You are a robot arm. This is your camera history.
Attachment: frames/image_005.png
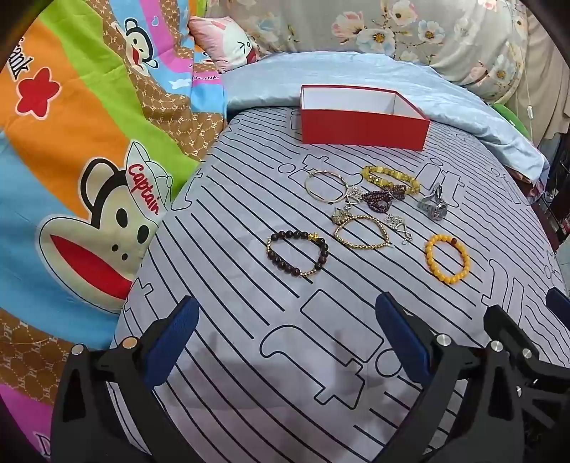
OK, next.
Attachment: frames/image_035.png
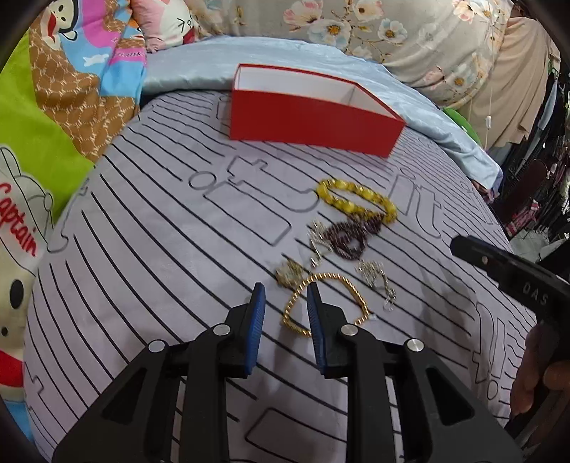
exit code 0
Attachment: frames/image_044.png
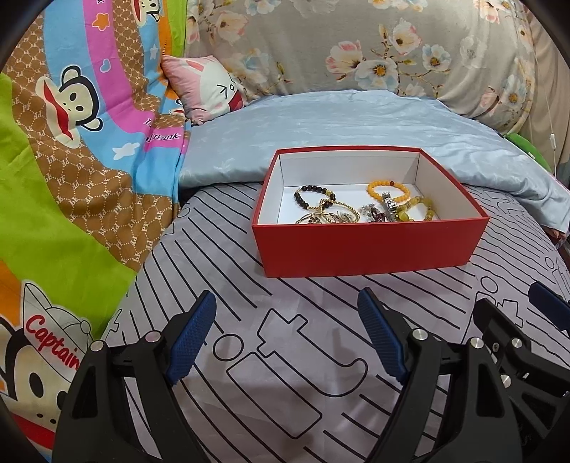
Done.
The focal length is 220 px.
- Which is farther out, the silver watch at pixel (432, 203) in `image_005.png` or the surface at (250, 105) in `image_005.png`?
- the surface at (250, 105) in `image_005.png`
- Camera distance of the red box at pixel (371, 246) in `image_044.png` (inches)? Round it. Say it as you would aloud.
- seven inches
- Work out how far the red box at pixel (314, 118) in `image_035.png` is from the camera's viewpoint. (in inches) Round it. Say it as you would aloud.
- nine inches
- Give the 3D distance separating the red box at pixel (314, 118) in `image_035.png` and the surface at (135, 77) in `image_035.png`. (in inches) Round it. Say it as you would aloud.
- fourteen inches
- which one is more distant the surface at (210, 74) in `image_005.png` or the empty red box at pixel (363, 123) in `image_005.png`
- the surface at (210, 74) in `image_005.png`
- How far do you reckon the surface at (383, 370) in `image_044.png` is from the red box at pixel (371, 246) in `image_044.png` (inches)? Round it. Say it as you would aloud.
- four inches
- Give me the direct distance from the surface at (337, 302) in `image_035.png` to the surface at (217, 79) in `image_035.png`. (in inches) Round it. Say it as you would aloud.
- sixteen inches
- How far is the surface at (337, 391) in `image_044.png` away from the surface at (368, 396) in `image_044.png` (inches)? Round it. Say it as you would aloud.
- one inch
